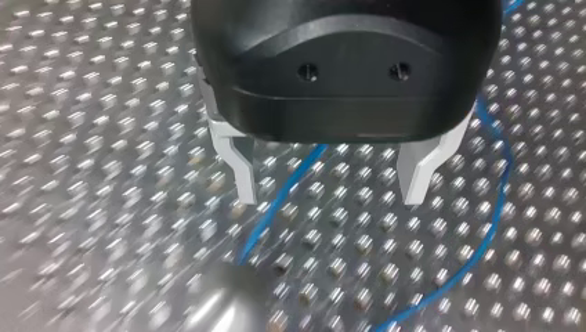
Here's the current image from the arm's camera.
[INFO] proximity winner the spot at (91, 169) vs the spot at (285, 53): The spot at (285, 53)
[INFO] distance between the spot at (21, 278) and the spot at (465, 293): 22 centimetres
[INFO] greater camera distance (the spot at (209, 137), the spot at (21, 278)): The spot at (209, 137)
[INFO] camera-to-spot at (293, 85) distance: 8 centimetres
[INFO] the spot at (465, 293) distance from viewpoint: 22 centimetres
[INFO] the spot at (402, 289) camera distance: 22 centimetres
